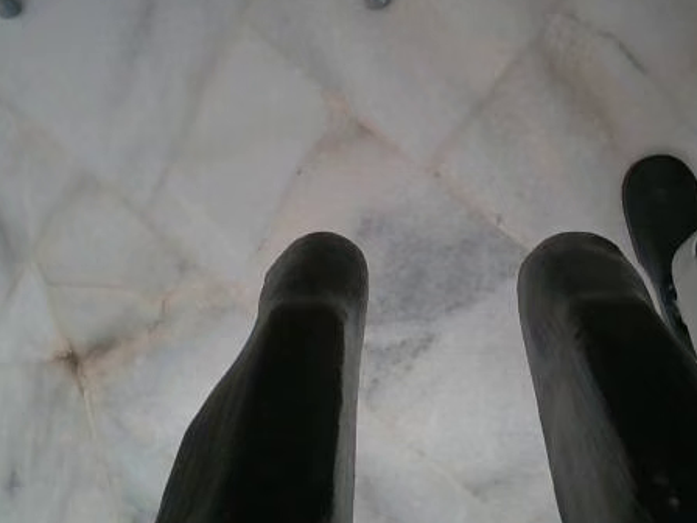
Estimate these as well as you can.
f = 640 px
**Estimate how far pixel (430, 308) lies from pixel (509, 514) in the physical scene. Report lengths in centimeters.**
23 centimeters

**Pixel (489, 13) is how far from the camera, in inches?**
23 inches

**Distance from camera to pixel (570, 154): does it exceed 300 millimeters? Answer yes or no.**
yes

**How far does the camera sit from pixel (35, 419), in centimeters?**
83 centimeters

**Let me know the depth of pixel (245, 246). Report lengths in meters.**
0.69 meters

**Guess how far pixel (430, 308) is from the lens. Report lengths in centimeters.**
64 centimeters

